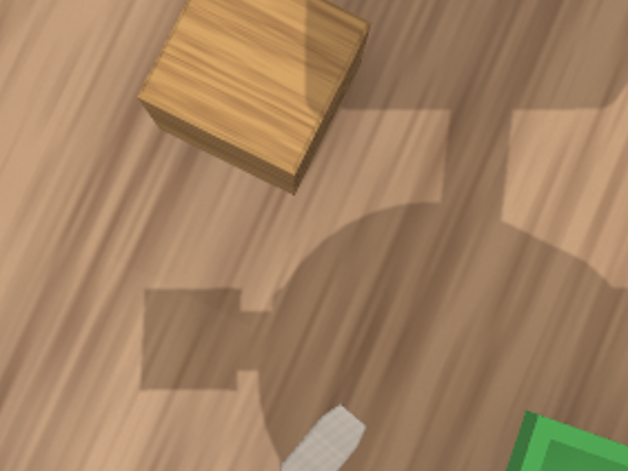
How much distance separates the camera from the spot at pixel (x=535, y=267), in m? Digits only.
0.279

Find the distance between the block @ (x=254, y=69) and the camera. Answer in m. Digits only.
0.239

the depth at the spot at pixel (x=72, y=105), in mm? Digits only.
280

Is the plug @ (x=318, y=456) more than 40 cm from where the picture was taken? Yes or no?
No

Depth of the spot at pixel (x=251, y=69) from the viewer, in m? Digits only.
0.239

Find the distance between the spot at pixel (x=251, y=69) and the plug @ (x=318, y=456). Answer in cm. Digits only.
10.6

